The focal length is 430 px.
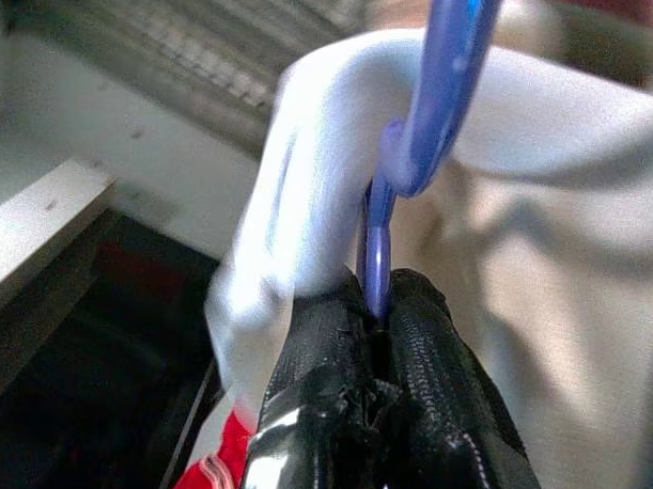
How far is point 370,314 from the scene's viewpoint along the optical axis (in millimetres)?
76

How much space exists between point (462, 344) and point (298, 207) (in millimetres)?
36

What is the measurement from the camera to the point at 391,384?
64 mm

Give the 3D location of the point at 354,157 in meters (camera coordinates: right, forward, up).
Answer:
(0.005, 0.077, 0.015)

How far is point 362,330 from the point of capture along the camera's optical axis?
7.0cm

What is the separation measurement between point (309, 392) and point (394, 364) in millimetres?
16

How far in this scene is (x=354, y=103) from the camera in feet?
0.25

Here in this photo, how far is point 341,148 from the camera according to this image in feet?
0.25

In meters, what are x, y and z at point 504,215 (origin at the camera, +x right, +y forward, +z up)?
(0.047, 0.113, 0.008)

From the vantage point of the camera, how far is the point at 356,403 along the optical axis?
5.8 centimetres

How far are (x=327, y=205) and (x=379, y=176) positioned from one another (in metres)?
0.01

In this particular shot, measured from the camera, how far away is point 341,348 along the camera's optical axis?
6.4 cm

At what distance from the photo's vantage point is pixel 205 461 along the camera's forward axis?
652 millimetres

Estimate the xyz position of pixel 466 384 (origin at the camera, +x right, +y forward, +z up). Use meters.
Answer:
(0.020, 0.060, -0.020)

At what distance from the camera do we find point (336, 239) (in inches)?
3.04

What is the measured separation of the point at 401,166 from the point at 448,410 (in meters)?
0.04
